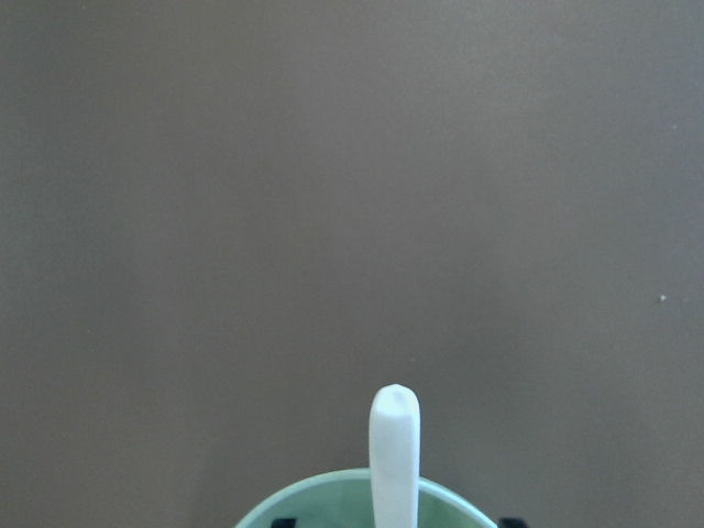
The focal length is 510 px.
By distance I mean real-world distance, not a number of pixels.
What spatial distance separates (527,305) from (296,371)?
0.113 metres

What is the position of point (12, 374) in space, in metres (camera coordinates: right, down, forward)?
(-0.184, 0.061, 0.273)

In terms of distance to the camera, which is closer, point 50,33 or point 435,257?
point 435,257

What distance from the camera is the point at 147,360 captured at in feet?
0.854

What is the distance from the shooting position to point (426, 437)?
0.231 meters

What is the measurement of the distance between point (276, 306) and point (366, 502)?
0.098m

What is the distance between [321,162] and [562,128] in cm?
11.7

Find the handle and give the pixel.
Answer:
(395,451)

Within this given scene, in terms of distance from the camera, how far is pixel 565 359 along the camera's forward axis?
0.738 feet

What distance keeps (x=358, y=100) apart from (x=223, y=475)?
0.646 feet

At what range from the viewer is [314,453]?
239mm

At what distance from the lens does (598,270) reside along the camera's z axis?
228 mm

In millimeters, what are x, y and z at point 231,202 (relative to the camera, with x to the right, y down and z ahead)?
(-63, -31, 264)

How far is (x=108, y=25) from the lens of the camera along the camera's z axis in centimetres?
29.4

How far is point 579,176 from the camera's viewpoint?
0.235 m

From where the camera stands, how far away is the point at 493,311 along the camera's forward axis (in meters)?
0.233

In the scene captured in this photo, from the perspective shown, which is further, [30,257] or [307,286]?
[30,257]
